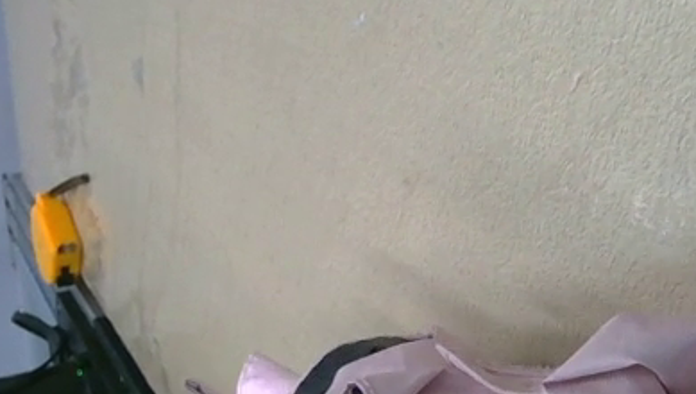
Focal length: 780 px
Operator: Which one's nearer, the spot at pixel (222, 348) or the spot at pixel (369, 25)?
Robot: spot at pixel (369, 25)
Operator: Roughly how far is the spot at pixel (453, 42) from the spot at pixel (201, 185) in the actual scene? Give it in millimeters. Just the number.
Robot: 172
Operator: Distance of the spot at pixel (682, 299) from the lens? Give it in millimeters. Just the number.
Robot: 132
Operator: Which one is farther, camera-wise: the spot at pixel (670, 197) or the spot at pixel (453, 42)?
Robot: spot at pixel (453, 42)
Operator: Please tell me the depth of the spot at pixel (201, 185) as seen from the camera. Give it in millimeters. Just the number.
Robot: 323
